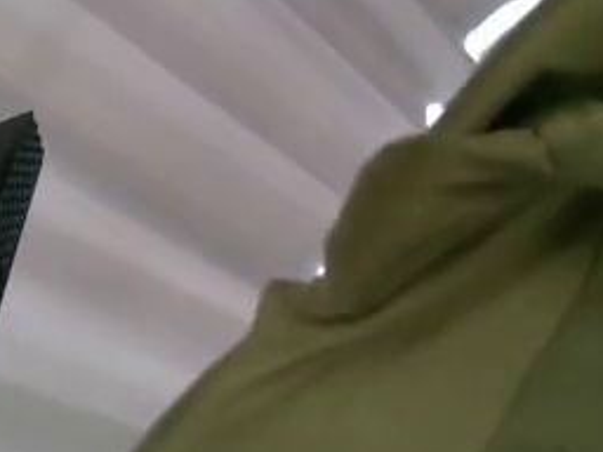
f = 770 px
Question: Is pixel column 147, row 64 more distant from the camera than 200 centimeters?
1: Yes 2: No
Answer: 2

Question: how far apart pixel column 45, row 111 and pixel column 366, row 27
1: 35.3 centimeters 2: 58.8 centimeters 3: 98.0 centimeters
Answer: 2

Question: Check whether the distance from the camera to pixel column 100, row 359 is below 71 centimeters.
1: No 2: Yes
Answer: 1

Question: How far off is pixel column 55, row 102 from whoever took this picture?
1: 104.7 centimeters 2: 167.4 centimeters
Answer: 1

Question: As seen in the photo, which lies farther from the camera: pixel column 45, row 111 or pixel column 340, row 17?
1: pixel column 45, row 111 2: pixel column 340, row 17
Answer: 2

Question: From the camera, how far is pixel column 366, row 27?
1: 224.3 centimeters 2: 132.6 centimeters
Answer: 2

